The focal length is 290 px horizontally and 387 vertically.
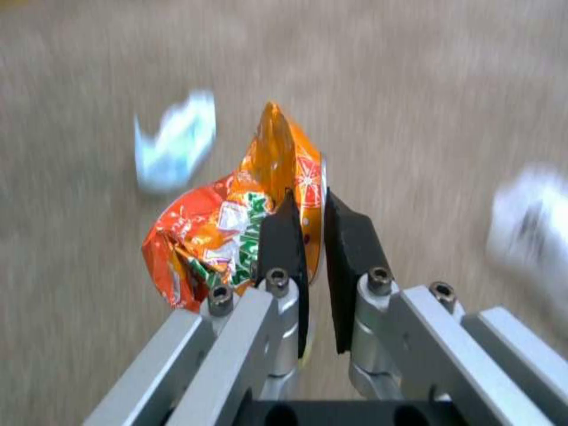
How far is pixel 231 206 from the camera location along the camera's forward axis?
149 mm

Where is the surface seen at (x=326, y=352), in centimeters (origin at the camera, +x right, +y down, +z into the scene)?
(3.3, 8.3, 22.8)

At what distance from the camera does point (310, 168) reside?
141 millimetres

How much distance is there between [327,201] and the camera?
13.0 centimetres

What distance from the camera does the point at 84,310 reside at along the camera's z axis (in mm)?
245

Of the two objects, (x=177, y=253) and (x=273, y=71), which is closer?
(x=177, y=253)

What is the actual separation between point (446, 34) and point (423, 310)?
1.747 feet

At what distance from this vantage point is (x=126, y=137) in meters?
0.351

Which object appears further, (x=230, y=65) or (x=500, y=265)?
(x=230, y=65)

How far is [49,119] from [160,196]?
0.651ft

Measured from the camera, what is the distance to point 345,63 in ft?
1.416

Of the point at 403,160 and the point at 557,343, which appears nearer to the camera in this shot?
the point at 557,343

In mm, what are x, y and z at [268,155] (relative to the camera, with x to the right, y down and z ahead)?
(-9, -24, 160)

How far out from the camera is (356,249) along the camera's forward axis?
99 mm

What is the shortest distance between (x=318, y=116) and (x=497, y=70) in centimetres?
29.2

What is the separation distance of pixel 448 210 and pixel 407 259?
0.071 m

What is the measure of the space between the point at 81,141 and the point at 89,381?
23.0cm

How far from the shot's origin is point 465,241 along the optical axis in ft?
0.910

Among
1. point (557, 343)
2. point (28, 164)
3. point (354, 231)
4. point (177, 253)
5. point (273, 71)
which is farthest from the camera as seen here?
point (273, 71)

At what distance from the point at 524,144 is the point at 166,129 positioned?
1.391ft

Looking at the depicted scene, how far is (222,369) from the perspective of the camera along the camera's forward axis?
0.061 meters

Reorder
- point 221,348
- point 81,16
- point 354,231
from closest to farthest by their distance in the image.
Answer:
point 221,348
point 354,231
point 81,16

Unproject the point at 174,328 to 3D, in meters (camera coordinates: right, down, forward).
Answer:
(-0.028, 0.022, 0.074)
